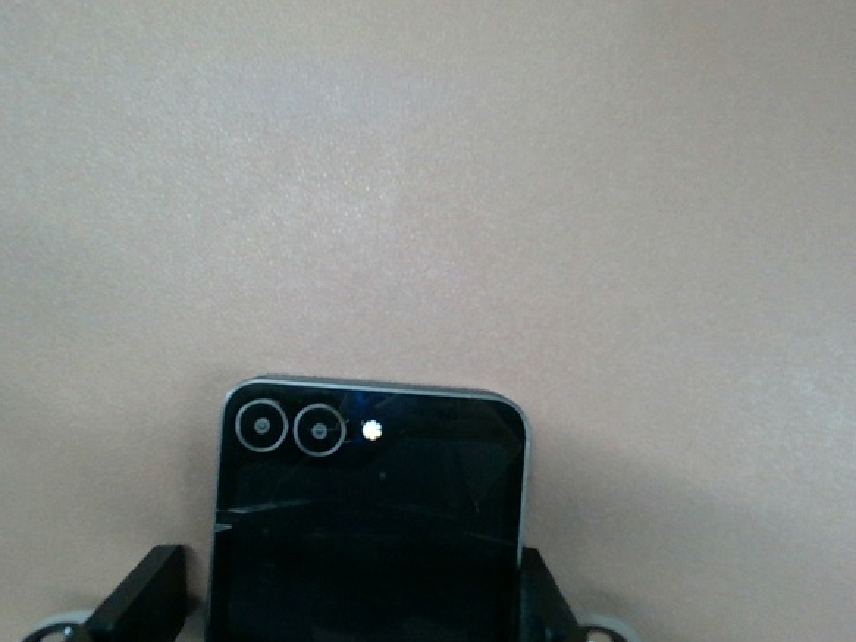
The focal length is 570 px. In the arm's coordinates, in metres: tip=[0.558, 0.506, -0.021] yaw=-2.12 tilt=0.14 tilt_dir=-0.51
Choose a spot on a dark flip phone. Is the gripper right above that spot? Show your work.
Dark flip phone: at (370, 545)
Going straight down, the gripper lands at: (352, 561)
Error right in the picture ≈ 0.007 m
Error up in the picture ≈ 0.013 m
Picture right, in the arm's axes = (cos(yaw), sin(yaw)) = (cos(-2.12), sin(-2.12)) = (-0.522, -0.853)
Picture up, in the arm's axes = (-sin(yaw), cos(yaw)) = (0.853, -0.522)
Move = error right * picture right + error up * picture up = 0.007 * (-0.522, -0.853) + 0.013 * (0.853, -0.522) = (0.007, -0.013) m
Target = tip + move = (0.558, 0.506) + (0.007, -0.013) = (0.565, 0.493) m
Length of the move = sqrt(0.007^2 + (-0.013)^2) = 0.015 m
Lined up (within 0.02 m)? 0.015 < 0.02, so yes
